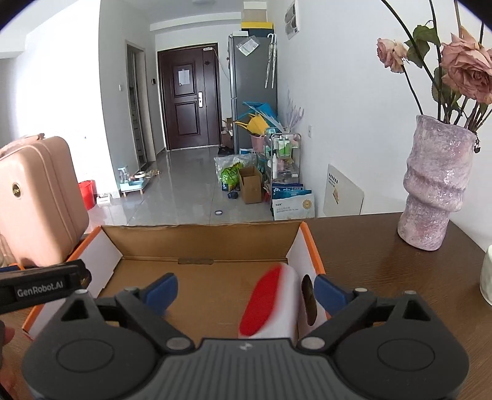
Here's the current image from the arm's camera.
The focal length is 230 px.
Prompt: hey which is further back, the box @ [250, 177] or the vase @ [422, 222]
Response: My answer is the box.

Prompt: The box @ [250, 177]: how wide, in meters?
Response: 0.197 meters, roughly.

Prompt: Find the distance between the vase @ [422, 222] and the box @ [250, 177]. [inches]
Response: Looks like 71.4 inches.

